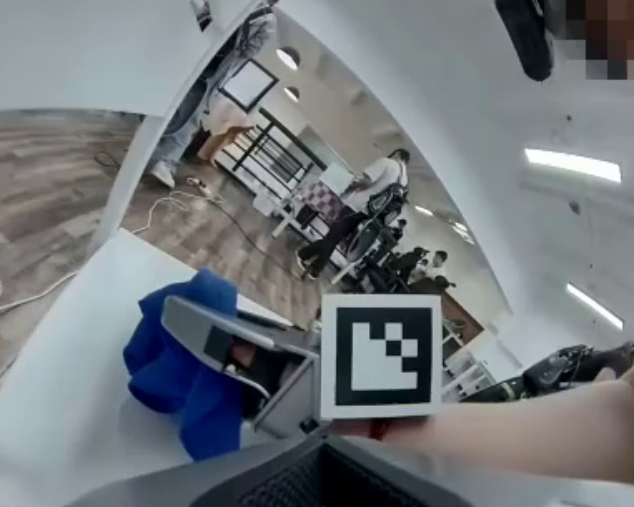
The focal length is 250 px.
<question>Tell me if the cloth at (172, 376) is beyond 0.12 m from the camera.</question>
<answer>yes</answer>
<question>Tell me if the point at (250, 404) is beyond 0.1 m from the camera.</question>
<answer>yes</answer>
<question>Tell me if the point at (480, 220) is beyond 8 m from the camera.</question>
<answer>no</answer>
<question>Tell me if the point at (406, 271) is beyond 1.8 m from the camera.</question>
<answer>yes</answer>
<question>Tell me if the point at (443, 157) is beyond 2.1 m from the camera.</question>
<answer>yes</answer>
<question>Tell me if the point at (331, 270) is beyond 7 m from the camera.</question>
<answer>no</answer>
